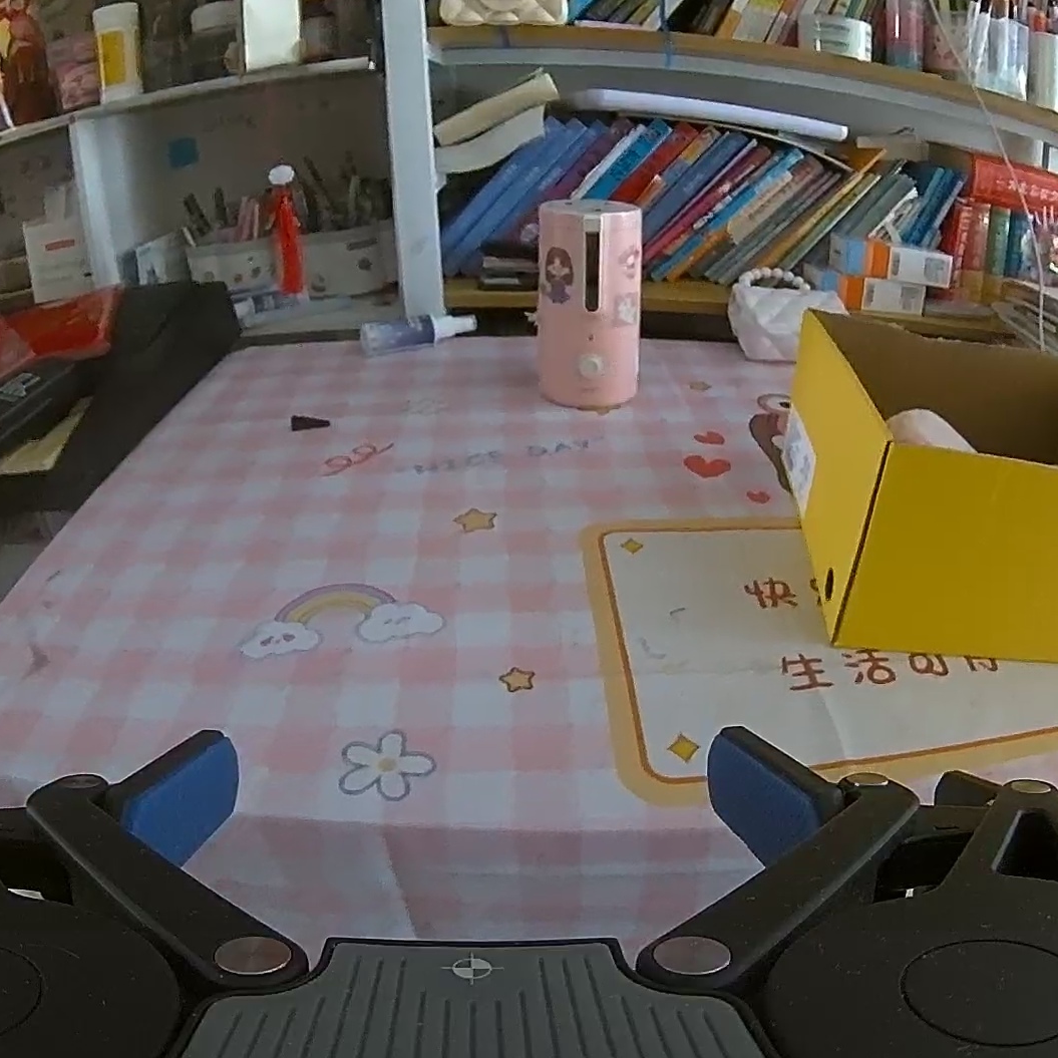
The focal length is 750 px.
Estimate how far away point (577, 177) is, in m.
0.750
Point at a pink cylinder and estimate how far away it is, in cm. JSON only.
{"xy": [592, 237], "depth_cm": 52.1}
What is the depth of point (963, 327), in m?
0.734
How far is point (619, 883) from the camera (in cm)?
28.5
